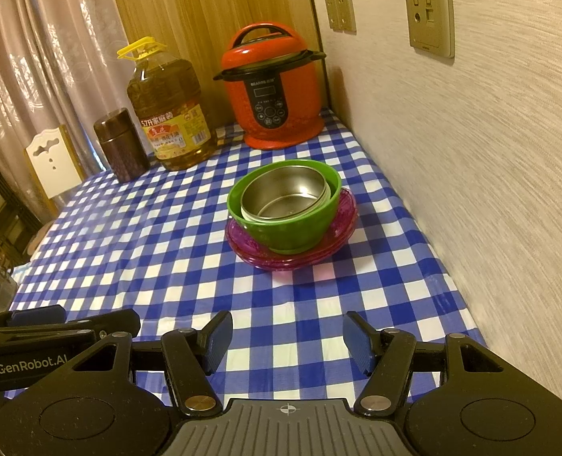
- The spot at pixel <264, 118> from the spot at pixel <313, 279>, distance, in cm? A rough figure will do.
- around 39 centimeters
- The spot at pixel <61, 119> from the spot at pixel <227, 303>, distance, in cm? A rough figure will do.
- around 184 centimeters
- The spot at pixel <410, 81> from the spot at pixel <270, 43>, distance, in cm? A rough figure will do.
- around 35 centimeters
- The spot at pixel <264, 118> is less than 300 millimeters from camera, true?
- no
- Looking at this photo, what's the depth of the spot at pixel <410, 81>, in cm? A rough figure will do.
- around 32 centimeters
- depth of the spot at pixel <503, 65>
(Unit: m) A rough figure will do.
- around 0.15 meters
